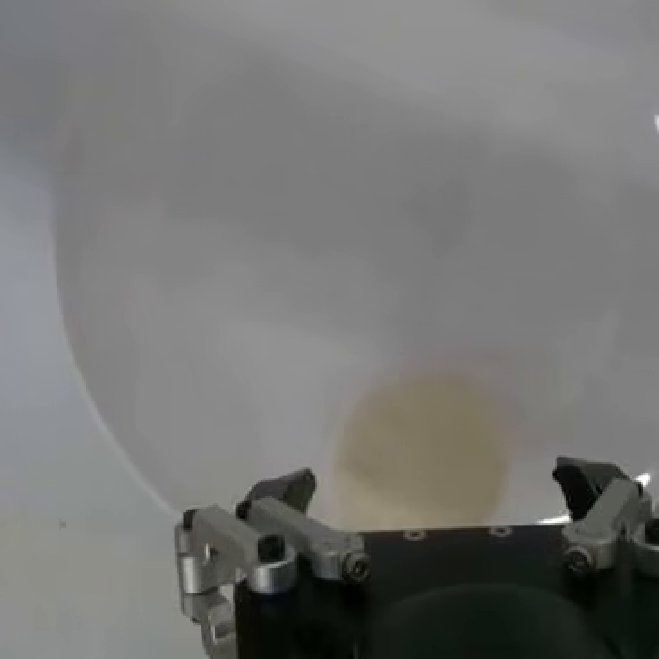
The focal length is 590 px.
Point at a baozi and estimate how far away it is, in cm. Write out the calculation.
Position in the image: (423, 445)
Edge pixels: (336, 453), (505, 449)
Apparent size = √((505 - 336)² + (453 - 449)²) = 169 px
Actual size ≈ 8.4 cm
Depth = focal length · actual size / apparent size = 590 · 8.4 / 169 = 29.3 cm
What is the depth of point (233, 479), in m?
0.281
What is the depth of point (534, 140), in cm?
28.1
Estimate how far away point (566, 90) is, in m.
0.277
